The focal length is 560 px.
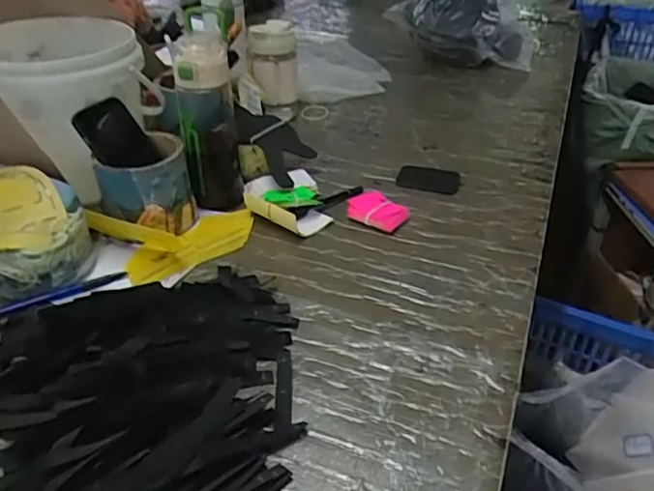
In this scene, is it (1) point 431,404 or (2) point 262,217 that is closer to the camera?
(1) point 431,404

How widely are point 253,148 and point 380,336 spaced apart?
0.351 metres

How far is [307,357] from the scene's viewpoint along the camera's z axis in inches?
21.11

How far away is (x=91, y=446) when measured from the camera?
42.6 centimetres

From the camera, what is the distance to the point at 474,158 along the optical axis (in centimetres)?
87.7

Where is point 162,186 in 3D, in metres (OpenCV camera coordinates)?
(-0.192, -0.069, 0.657)

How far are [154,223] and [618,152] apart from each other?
1172 millimetres

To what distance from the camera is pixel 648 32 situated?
1.651 metres

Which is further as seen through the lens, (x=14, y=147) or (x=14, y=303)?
(x=14, y=147)

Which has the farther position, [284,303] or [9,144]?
[9,144]

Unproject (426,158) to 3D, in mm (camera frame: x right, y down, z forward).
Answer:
(157, -139, 894)

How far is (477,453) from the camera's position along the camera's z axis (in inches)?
17.62

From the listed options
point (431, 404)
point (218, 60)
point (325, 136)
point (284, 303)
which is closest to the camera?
point (431, 404)

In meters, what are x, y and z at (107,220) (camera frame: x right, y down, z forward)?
(-0.255, -0.029, 0.657)

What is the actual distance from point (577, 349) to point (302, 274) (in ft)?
1.601

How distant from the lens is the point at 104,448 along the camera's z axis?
1.401 feet

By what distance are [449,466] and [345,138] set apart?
24.92 inches

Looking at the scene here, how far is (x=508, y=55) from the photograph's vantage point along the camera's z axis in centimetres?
125.5

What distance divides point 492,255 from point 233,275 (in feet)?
0.990

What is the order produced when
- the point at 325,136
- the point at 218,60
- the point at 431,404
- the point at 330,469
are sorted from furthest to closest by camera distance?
the point at 325,136, the point at 218,60, the point at 431,404, the point at 330,469

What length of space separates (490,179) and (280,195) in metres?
0.319

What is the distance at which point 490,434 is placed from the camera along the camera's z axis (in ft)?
1.511

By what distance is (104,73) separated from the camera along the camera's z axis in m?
0.678
